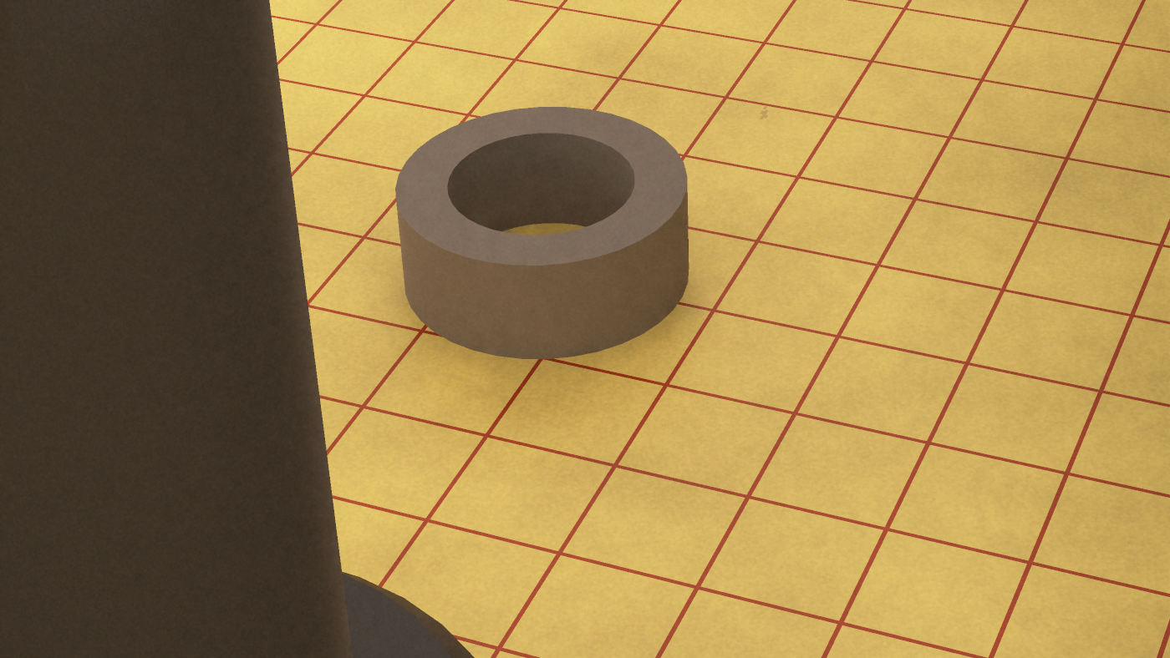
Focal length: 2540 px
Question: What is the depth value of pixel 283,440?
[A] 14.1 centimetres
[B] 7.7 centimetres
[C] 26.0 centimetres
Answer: C

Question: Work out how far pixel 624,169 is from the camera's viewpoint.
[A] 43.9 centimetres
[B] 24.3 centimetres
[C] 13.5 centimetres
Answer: A

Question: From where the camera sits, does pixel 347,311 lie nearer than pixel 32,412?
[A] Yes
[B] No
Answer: B

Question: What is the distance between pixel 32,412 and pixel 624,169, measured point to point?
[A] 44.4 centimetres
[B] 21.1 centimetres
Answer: B

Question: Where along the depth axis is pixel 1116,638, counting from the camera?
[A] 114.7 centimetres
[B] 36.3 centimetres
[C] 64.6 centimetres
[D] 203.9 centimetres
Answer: B

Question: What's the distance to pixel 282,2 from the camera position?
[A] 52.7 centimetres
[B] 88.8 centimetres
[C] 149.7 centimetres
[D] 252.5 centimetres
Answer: A

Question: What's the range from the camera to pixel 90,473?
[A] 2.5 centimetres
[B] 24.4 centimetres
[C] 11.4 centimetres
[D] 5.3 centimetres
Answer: B

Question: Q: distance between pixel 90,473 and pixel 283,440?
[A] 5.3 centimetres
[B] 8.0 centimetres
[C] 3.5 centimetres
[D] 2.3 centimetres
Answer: D

